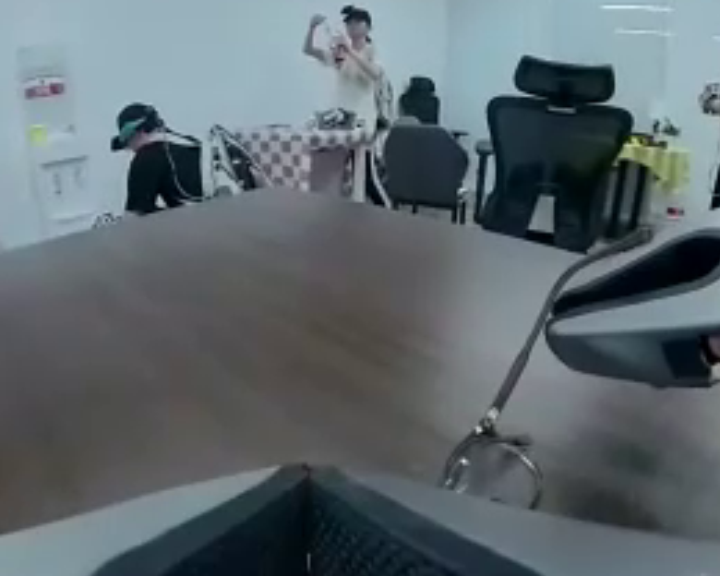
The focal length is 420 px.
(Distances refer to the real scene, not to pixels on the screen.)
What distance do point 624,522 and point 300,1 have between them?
347.2cm

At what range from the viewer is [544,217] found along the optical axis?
1.606 meters

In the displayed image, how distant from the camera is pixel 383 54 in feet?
11.825

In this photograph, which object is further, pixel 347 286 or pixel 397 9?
pixel 397 9

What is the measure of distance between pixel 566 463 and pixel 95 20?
2600 millimetres

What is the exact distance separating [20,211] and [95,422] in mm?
2170

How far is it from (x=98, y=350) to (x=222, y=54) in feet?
8.803

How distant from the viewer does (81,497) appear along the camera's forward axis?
18.4 cm

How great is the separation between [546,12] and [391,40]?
149.7 centimetres

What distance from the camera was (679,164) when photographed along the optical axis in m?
2.585

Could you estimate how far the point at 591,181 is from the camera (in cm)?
147.9

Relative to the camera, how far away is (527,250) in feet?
1.876

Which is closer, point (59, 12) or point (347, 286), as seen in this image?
point (347, 286)

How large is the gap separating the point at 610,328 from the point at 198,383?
254mm

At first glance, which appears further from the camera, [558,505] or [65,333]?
[65,333]

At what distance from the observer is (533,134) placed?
143.3 cm

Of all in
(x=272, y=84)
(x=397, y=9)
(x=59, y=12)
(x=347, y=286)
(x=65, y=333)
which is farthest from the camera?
(x=397, y=9)

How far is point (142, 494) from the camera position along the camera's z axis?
19.4 centimetres

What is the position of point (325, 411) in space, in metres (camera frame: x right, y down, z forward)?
(-0.022, 0.081, 0.270)

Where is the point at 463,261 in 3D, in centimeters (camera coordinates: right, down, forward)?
(13.0, -3.2, 52.0)

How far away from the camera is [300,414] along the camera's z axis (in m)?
0.265

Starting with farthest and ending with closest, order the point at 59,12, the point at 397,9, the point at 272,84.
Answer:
the point at 397,9 → the point at 272,84 → the point at 59,12

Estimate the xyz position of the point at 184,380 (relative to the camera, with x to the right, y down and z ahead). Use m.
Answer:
(-0.126, 0.069, 0.283)
